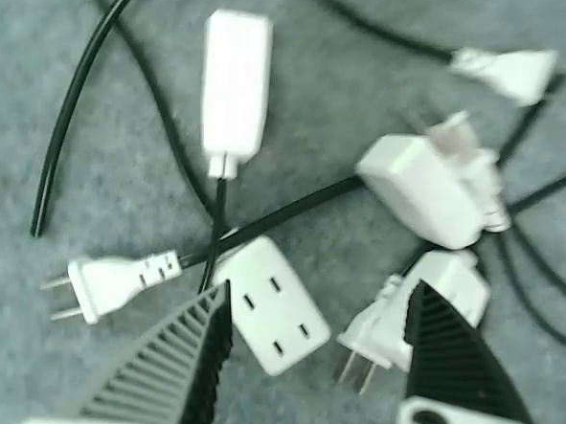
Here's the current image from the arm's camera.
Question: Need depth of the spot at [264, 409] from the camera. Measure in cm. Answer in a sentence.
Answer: The camera sees the spot at [264, 409] at a depth of 18.8 centimetres.

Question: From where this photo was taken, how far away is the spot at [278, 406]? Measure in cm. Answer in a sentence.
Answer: From where the picture was taken, the spot at [278, 406] is about 18.9 centimetres away.

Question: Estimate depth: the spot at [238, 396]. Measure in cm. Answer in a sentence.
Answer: The distance between the lens and the spot at [238, 396] is 18.3 centimetres.

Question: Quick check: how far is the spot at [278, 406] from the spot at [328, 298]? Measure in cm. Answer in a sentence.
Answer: The 3D distance between the spot at [278, 406] and the spot at [328, 298] comes to 5.4 centimetres.

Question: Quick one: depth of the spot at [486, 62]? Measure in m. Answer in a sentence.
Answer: Looking through the camera, the spot at [486, 62] is about 0.157 metres away.

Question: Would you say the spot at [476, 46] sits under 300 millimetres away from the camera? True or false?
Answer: True.

